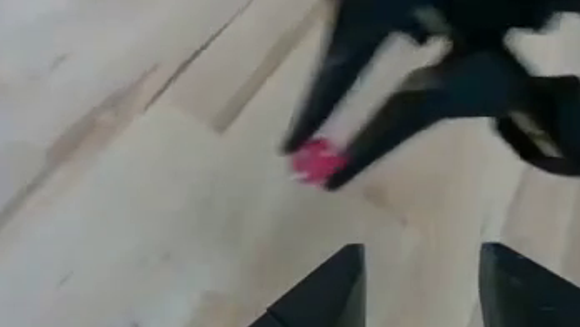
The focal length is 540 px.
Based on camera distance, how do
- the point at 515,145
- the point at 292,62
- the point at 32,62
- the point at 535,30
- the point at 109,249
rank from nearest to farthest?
the point at 535,30
the point at 515,145
the point at 109,249
the point at 32,62
the point at 292,62

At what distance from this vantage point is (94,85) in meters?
0.325

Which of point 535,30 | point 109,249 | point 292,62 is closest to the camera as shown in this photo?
point 535,30

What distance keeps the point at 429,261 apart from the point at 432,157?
7.3cm

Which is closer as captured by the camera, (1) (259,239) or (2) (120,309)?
(2) (120,309)

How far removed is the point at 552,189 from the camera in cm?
35.5

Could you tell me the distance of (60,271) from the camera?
0.272m

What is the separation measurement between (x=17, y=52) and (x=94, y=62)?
0.128 ft

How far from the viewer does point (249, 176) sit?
0.315 meters

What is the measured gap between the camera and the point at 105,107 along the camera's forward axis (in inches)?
12.59

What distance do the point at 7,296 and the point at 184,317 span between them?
7.6 cm

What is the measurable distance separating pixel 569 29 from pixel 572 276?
0.785 feet

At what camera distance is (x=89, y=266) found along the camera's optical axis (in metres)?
0.275

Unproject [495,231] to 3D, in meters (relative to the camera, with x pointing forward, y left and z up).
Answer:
(0.328, -0.131, -0.043)

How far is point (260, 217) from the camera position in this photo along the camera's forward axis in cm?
30.3

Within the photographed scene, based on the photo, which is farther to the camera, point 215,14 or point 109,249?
point 215,14

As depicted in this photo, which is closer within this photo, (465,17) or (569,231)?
(465,17)

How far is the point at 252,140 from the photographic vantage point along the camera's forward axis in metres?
0.328

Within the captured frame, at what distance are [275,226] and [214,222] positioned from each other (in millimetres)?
33

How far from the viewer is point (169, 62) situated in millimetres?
344

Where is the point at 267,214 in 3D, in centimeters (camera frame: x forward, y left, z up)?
(30.6, 1.1, -2.8)

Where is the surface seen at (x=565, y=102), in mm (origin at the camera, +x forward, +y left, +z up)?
(199, -109, 24)

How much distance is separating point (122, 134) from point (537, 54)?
323 mm
